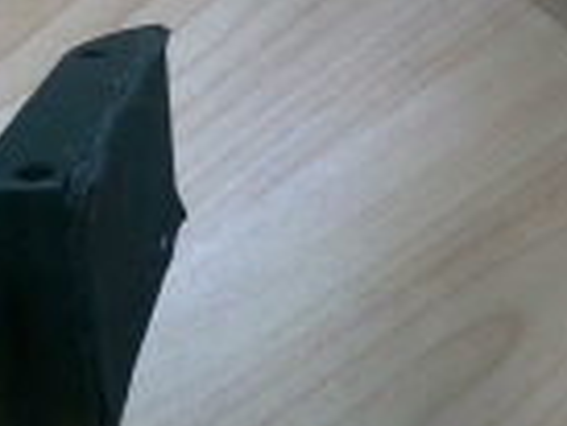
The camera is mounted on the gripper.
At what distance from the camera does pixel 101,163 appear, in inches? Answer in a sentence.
The depth of pixel 101,163 is 3.3 inches.
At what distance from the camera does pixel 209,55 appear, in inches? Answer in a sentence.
The depth of pixel 209,55 is 7.5 inches.
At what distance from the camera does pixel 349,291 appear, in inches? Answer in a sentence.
The depth of pixel 349,291 is 6.4 inches.
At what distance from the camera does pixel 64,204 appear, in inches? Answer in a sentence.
The depth of pixel 64,204 is 3.1 inches.
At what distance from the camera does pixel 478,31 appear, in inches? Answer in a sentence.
The depth of pixel 478,31 is 7.7 inches.
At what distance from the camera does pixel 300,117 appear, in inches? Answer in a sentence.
The depth of pixel 300,117 is 7.2 inches.
